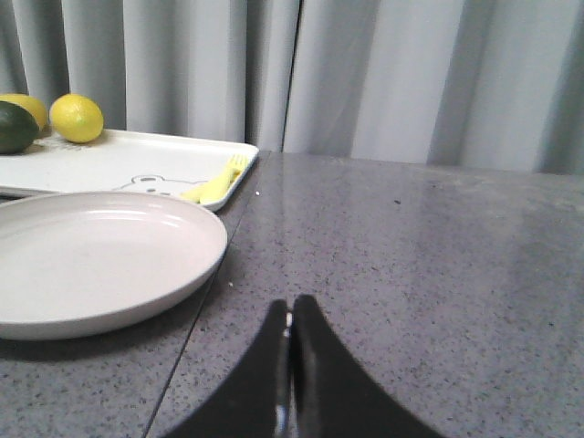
**How far away does the plate at (x=96, y=262) sit from the point where this was shot (inches)?**
13.3 inches

**Compute the lateral displacement of the plate at (x=96, y=262) from the center of the fingertips. [inches]**
5.8 inches to the left

